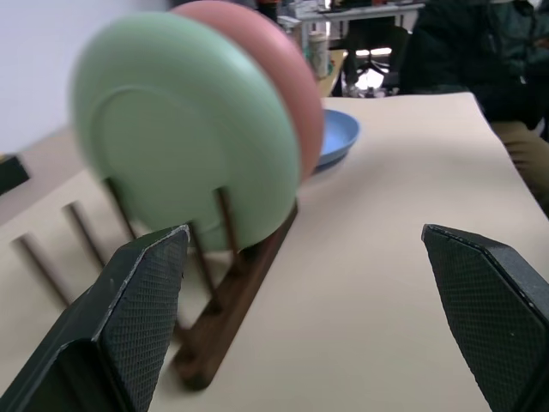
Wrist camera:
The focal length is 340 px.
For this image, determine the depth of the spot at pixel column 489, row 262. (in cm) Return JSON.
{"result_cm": 7}

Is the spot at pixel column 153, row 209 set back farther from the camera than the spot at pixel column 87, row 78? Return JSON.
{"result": true}

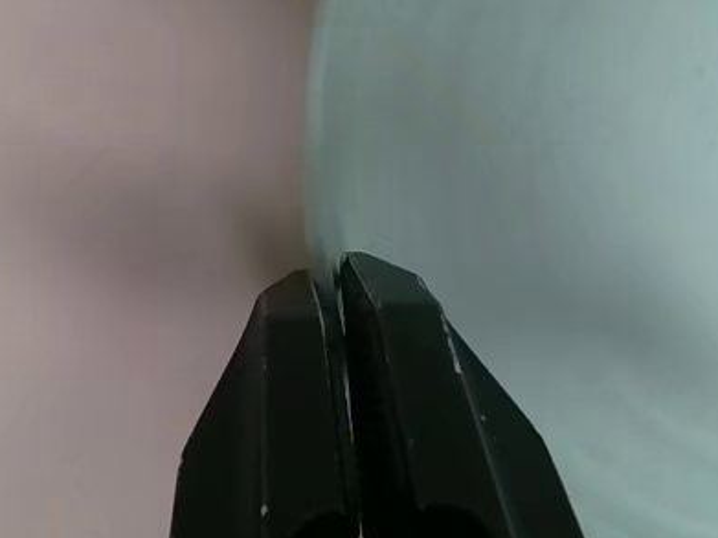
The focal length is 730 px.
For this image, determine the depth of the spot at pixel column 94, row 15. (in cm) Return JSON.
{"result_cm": 11}

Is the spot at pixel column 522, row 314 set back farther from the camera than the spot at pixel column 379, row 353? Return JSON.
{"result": true}

